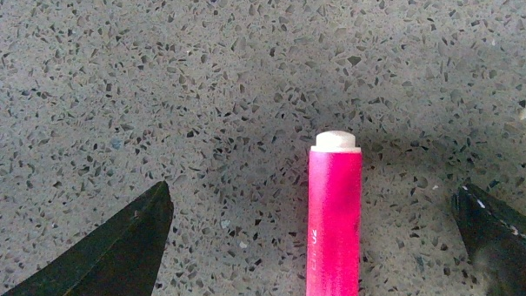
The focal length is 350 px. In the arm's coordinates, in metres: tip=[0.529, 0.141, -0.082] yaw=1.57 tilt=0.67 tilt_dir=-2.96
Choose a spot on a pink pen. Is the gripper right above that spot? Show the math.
Pink pen: pixel (335, 252)
Where the gripper would land: (305, 193)
Gap right in the image: about 0.008 m
Gap up in the image: about -0.015 m
Image right, in the arm's axes = (cos(yaw), sin(yaw)) = (cos(1.57), sin(1.57)) = (0.001, 1.000)
Image up, in the arm's axes = (-sin(yaw), cos(yaw)) = (-1.000, 0.001)
Move = gap right * image right + gap up * image up = 0.008 * (0.001, 1.000) + (-0.015) * (-1.000, 0.001) = (0.015, 0.008) m
Goal = tip + move = (0.529, 0.141) + (0.015, 0.008) = (0.544, 0.149) m
Length of the move = sqrt(0.015^2 + 0.008^2) = 0.017 m
Lined up (within 0.02 m)? 0.017 < 0.02, so yes
